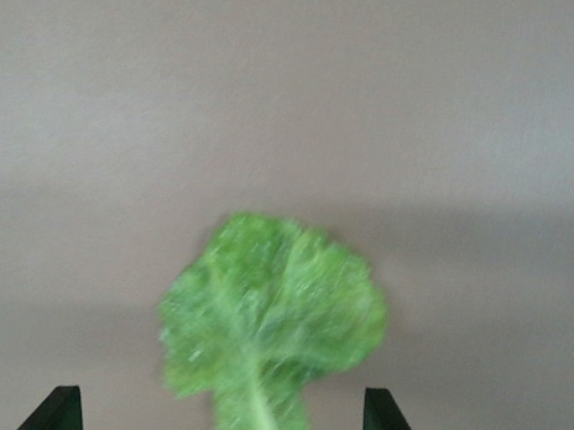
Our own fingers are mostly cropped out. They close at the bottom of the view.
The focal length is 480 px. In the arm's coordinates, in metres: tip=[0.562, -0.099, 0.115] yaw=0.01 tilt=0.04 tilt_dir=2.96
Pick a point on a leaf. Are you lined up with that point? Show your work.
Leaf: pixel (277, 309)
Where the gripper would land: (242, 326)
Error right in the image: about 0.020 m
Error up in the image: about 0.010 m
Image right, in the arm's axes = (cos(yaw), sin(yaw)) = (cos(0.01), sin(0.01)) = (1.000, 0.010)
Image up, in the arm's axes = (-sin(yaw), cos(yaw)) = (-0.010, 1.000)
Move = error right * image right + error up * image up = 0.020 * (1.000, 0.010) + 0.010 * (-0.010, 1.000) = (0.020, 0.010) m
Goal = tip + move = (0.562, -0.099) + (0.020, 0.010) = (0.582, -0.089) m
Distance to move = sqrt(0.020^2 + 0.010^2) = 0.022 m
Lined up (within 0.02 m)? 0.022 >= 0.02, so no
